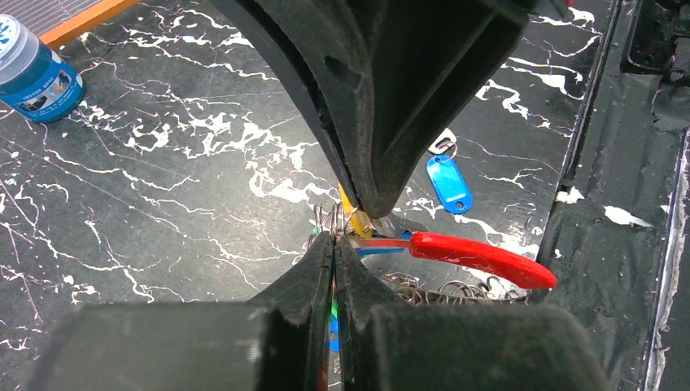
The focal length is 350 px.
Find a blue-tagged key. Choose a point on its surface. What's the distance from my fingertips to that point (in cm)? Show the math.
Where the fingertips would meet: pixel (333, 241), depth ≈ 14.9 cm
Blue-tagged key: pixel (447, 178), depth ≈ 26.1 cm
Forward = object depth − fingertip depth = 26.1 − 14.9 = 11.2 cm
Right of the fingertips ≈ 8.3 cm
Down from the fingertips ≈ -3.3 cm
Straight-line distance = √(forward² + right² + down²) = √(11.2² + 8.3² + (-3.3)²) = 14.3 cm
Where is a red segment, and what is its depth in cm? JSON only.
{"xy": [460, 252], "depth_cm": 14.7}
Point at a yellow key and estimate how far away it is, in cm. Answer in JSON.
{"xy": [358, 223], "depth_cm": 14.6}
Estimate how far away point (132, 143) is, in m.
0.315
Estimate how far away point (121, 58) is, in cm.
36.3
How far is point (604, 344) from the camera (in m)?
0.212
